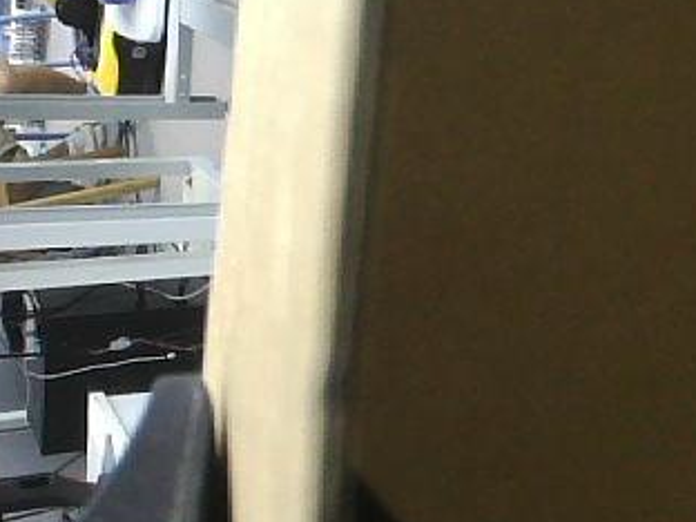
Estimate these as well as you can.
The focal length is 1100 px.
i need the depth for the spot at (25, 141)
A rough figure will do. Roughly 3.3 metres
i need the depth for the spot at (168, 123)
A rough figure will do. Roughly 3.2 metres
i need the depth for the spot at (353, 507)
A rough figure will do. Roughly 0.1 metres
